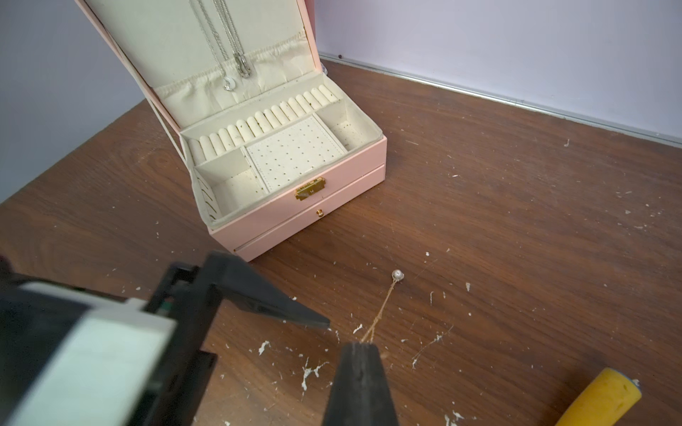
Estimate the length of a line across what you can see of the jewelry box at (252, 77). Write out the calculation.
Actual span ~ 26.2 cm
Edge pixels: (164, 129), (314, 42)
Span in the image = sqrt((314 - 164)**2 + (129 - 42)**2) = 173 px
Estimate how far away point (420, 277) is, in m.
0.305
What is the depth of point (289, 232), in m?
0.330
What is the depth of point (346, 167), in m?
0.309
